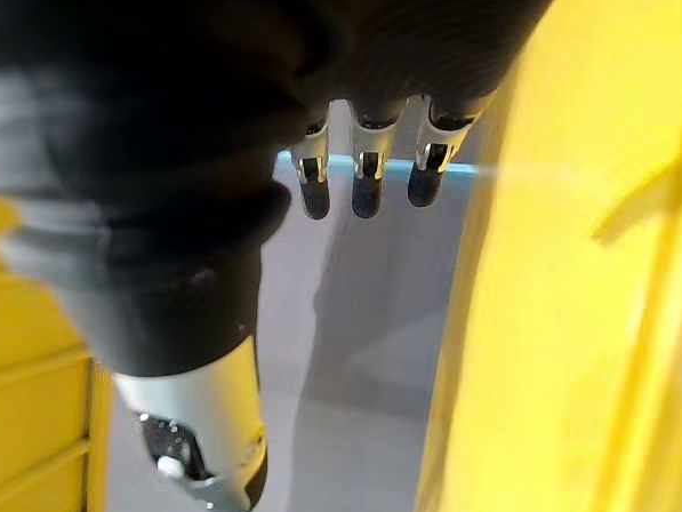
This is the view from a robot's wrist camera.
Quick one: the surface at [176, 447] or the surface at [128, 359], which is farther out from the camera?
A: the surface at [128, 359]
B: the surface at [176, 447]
B
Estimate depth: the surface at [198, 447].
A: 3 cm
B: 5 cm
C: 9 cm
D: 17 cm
C
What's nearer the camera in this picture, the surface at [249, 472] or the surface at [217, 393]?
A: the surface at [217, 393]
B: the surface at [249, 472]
A
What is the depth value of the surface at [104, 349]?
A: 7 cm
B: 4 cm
A
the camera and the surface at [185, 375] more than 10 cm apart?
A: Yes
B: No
B
